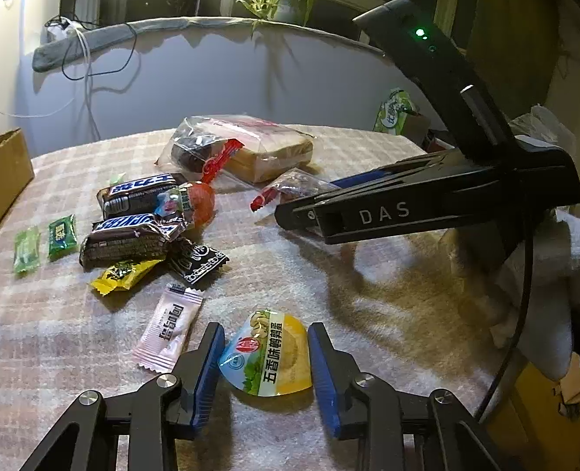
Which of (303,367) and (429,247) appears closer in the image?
(303,367)

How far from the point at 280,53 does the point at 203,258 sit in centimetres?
73.0

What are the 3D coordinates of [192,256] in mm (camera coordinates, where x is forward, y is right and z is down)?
(144, -55, 12)

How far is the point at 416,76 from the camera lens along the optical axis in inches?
3.44

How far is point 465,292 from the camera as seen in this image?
0.175m

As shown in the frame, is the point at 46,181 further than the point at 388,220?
Yes

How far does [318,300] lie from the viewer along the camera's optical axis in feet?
0.488

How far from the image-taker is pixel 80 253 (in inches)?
5.05

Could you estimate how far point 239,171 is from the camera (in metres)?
0.228

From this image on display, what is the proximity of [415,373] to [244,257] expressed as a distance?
0.123m

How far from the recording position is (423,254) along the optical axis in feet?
0.650

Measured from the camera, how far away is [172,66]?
1.797 feet

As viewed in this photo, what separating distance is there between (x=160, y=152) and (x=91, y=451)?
0.925ft

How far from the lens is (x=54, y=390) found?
7.2 cm

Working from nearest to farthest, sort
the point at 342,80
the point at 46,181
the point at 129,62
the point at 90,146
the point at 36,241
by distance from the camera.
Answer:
1. the point at 36,241
2. the point at 46,181
3. the point at 90,146
4. the point at 129,62
5. the point at 342,80

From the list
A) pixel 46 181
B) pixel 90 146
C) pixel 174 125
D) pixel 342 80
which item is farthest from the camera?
pixel 342 80

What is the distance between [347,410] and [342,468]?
4.9 cm

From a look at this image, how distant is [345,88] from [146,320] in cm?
89.8

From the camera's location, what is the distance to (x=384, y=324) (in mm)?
143

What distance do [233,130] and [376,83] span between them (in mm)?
827

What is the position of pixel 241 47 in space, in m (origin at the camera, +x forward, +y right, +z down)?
(0.589, -0.116, -0.514)

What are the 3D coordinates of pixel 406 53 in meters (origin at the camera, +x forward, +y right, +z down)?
(0.084, 0.050, -0.076)

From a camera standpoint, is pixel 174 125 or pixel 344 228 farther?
pixel 174 125
